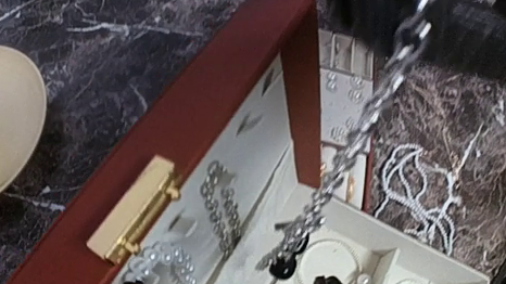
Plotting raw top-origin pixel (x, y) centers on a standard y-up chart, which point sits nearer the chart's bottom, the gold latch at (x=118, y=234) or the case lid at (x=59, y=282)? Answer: the gold latch
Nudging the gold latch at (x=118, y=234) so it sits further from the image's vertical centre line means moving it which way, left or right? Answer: left
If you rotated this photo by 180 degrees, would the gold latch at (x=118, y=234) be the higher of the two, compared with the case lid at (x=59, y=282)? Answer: no
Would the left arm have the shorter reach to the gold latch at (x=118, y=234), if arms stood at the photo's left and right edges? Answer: yes
